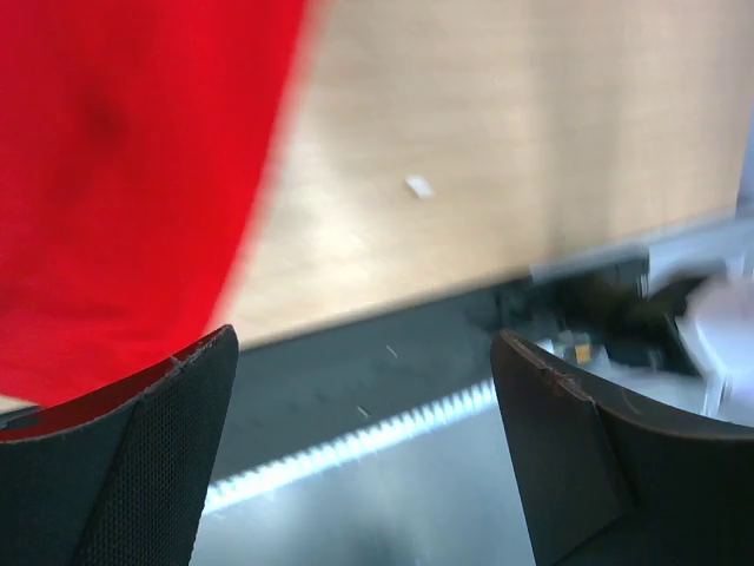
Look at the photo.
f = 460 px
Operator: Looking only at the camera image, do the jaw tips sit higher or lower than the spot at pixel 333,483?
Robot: Higher
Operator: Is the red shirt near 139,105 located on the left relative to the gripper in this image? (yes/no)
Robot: Yes
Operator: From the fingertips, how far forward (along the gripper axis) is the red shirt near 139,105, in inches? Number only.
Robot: 6.8
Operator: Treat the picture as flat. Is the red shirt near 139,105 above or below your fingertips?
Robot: Above
